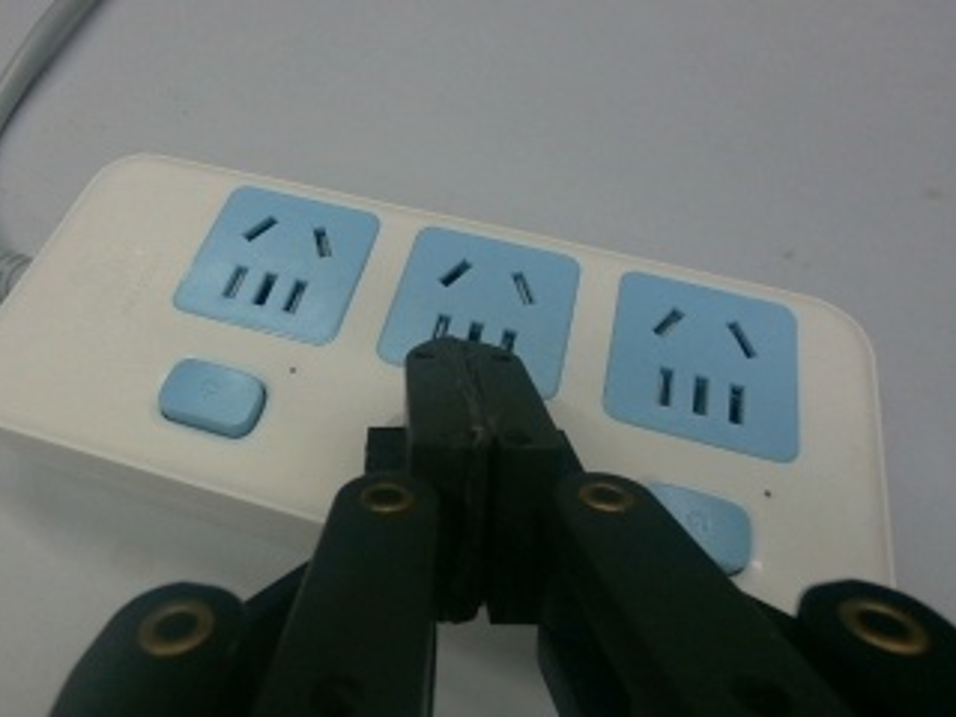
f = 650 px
If this photo were mirrored left to right, would the small blue button seen at (213, 395) end up on the left half?
Answer: no
Which side of the small blue button seen at (213, 395) would you tap to send it away from the middle of the picture, left or right?
Answer: right
